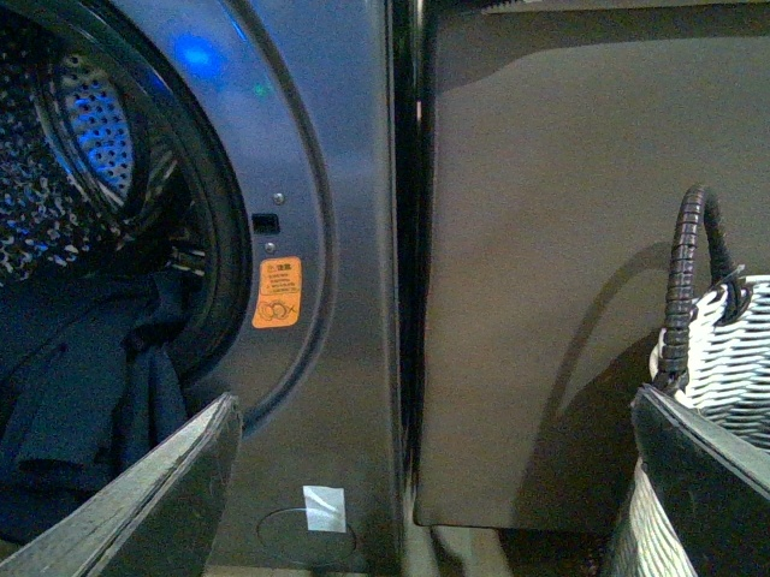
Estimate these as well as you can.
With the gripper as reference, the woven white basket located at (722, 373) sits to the right.
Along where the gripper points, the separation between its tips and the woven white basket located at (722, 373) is 22.0 cm.
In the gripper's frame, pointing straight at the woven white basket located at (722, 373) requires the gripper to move down.
